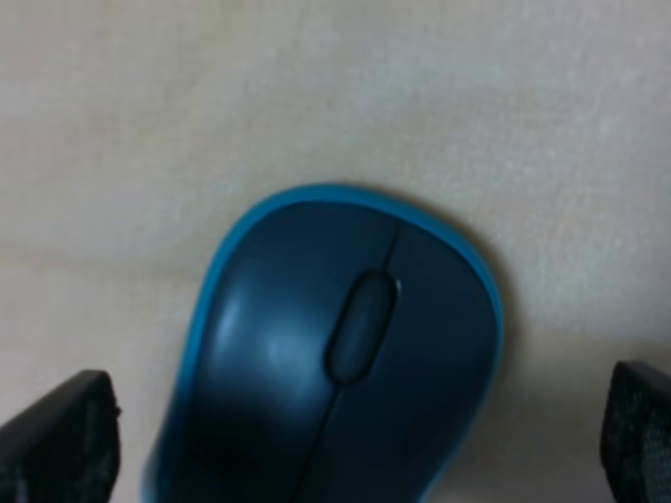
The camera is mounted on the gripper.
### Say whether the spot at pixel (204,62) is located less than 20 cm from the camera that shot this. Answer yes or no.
Yes.

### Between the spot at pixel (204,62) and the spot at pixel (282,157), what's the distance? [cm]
Around 2.4 cm.

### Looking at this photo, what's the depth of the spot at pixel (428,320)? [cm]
Around 11.8 cm.

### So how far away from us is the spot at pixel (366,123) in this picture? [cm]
Around 12.7 cm.

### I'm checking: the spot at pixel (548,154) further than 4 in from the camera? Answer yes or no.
Yes.

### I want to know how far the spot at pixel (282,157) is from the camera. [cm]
Around 13.1 cm.

